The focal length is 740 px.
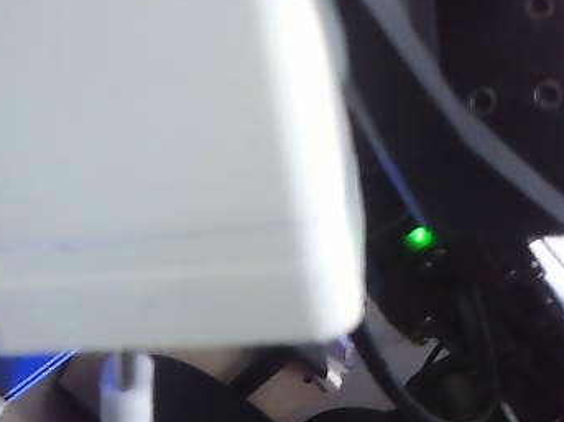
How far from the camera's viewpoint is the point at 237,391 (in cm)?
167.7

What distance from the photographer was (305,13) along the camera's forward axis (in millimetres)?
68

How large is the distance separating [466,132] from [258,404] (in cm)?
168.6

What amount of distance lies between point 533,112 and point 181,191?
3.24 inches

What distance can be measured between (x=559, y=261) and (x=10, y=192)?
7.004ft

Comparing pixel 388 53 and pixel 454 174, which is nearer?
pixel 388 53

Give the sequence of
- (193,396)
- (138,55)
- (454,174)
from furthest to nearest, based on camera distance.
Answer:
(193,396) → (454,174) → (138,55)

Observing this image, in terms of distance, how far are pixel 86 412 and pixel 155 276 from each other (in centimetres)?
189.5

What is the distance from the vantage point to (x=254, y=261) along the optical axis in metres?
0.074

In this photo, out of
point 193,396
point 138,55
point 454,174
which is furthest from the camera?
point 193,396

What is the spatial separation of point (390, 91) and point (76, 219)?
4.0 cm

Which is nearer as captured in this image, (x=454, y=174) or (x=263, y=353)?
(x=454, y=174)

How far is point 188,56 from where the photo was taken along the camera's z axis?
66 mm

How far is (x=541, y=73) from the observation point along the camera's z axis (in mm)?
132

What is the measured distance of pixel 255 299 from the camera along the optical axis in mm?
76

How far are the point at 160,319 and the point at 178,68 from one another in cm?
2.7

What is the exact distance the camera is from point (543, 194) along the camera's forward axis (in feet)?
0.427

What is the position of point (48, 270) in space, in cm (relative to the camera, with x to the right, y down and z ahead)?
(-2.5, 0.6, 7.8)

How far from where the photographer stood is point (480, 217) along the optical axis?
125 millimetres

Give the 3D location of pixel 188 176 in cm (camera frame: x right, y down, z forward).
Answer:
(-0.9, -0.3, 7.1)

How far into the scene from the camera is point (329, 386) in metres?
1.699

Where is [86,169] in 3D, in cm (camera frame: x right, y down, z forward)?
(-1.9, -0.4, 7.2)

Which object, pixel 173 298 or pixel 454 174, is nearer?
pixel 173 298
